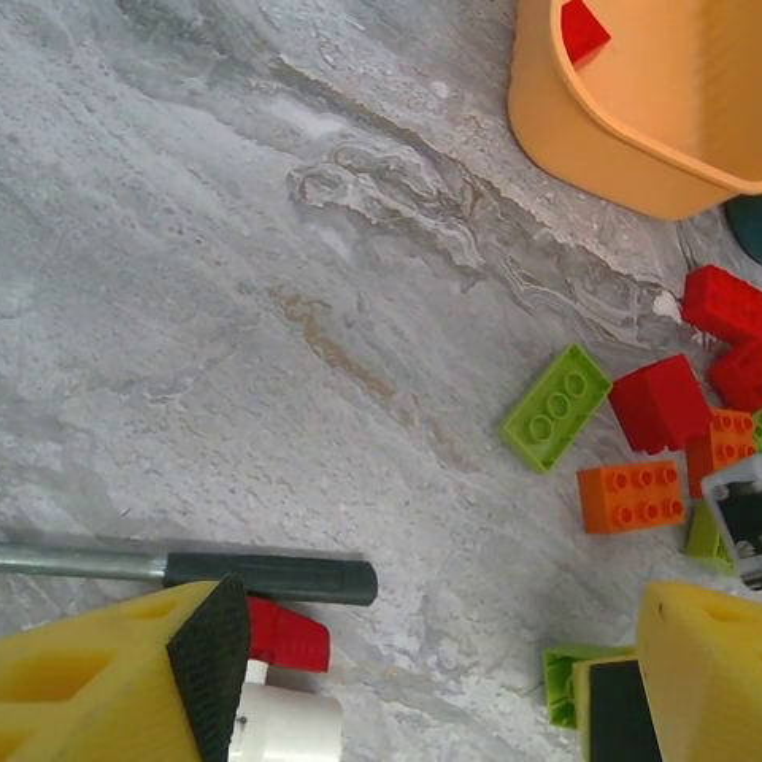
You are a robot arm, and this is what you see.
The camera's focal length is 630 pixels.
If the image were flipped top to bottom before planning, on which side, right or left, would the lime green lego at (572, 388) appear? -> right
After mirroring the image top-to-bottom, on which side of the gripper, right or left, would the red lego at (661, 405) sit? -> right
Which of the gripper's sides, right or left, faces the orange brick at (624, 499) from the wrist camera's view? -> right
